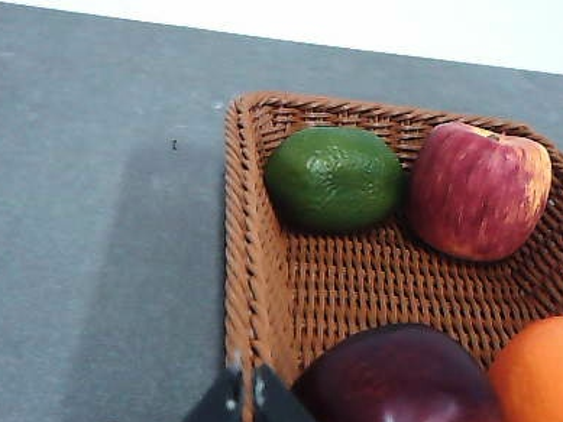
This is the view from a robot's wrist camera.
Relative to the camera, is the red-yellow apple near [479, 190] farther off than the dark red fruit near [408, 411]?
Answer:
yep
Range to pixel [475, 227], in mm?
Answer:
342 mm
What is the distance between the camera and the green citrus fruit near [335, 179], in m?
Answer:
0.345 m
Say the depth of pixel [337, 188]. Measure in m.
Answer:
0.346 m
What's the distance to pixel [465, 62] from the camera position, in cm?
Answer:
75.8 cm
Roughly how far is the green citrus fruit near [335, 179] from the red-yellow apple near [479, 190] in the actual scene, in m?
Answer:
0.072 m
